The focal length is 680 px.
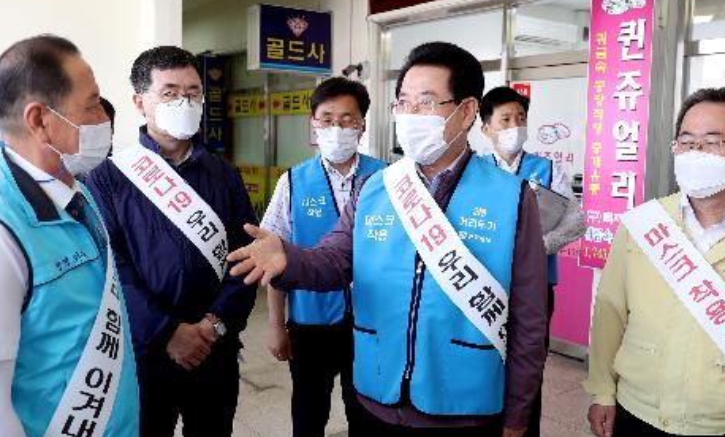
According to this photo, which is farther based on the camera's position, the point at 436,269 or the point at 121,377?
the point at 436,269

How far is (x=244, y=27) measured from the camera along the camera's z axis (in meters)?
7.47

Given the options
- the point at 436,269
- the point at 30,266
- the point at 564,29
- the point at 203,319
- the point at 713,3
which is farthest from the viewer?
the point at 564,29

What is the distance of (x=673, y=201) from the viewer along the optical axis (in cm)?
180

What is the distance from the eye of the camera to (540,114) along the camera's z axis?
497cm

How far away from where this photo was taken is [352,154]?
2526 millimetres

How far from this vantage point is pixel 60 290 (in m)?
1.14

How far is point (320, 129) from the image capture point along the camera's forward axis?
2504mm

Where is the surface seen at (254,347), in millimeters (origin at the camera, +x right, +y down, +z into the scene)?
(-761, 904, 4734)

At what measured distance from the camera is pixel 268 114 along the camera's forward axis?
785cm

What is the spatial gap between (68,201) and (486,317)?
0.90 meters

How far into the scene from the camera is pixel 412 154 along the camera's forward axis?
1678mm

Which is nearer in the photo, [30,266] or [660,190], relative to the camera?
[30,266]

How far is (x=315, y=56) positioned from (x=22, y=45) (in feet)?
16.9

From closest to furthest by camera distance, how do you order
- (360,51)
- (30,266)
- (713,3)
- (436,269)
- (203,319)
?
(30,266) → (436,269) → (203,319) → (713,3) → (360,51)

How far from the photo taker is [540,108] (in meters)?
4.97

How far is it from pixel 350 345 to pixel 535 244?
924mm

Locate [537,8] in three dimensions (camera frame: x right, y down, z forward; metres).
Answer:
(1.24, -1.50, 4.99)

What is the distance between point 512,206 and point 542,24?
380 cm

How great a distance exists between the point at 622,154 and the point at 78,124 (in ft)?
11.7

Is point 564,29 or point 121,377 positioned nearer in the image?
point 121,377

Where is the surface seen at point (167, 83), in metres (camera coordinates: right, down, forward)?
(-0.57, -0.39, 1.95)

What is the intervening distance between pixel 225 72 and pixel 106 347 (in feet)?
24.7
